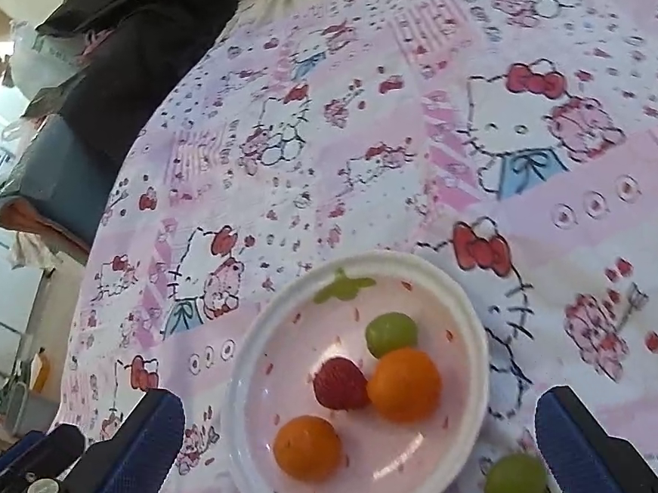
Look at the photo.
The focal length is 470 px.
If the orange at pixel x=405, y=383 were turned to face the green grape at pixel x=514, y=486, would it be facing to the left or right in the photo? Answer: Right
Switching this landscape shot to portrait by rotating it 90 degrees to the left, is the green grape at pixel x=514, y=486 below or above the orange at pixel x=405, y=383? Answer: Above
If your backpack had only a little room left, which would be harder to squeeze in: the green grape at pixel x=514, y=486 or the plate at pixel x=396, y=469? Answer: The plate
